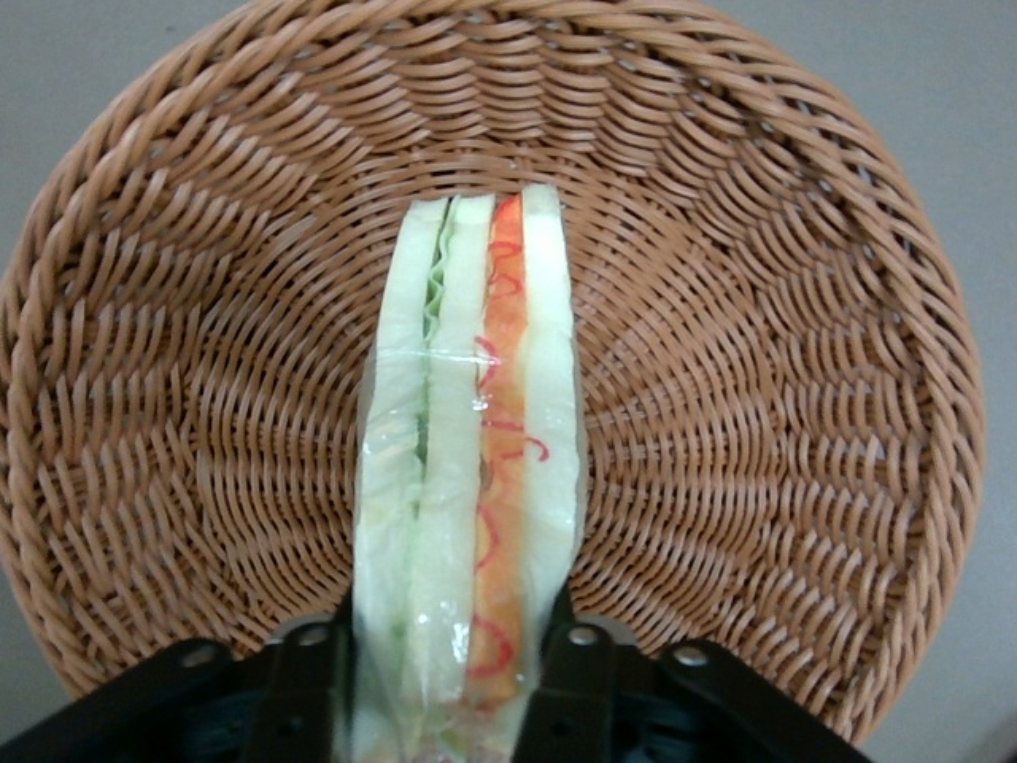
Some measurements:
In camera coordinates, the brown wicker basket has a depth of 217 millimetres.
